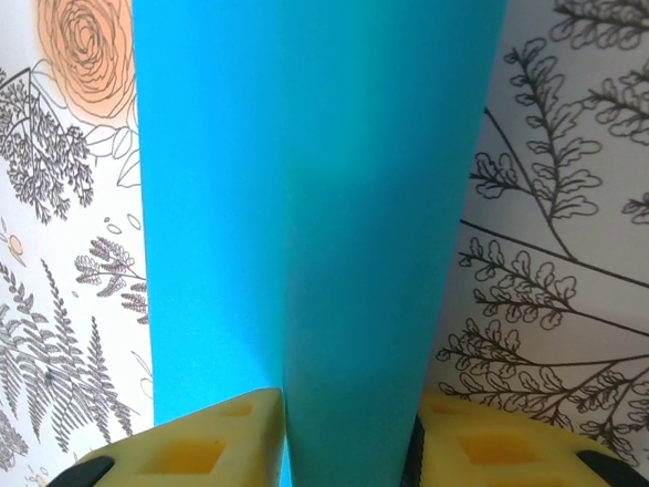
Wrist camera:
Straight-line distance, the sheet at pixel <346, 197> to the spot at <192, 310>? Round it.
Just about 7 centimetres.

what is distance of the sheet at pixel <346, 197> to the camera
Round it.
Maybe 6 centimetres.

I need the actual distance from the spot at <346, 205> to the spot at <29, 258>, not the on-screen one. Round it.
roughly 14 centimetres

